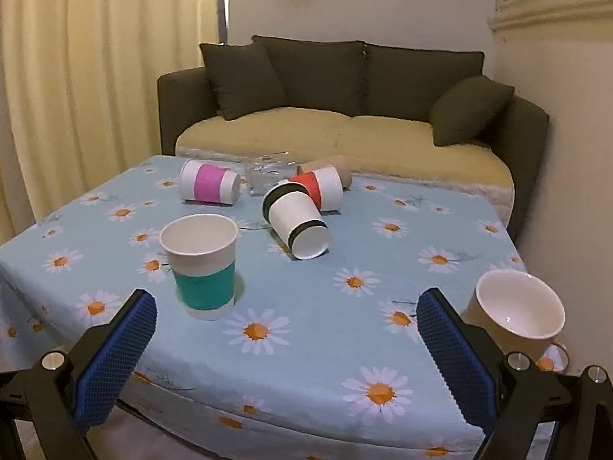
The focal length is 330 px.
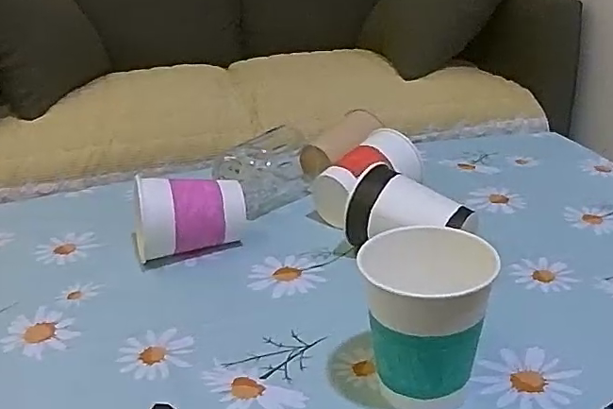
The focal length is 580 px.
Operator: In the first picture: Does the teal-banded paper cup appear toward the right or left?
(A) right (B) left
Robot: (B)
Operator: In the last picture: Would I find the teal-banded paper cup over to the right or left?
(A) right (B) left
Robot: (A)
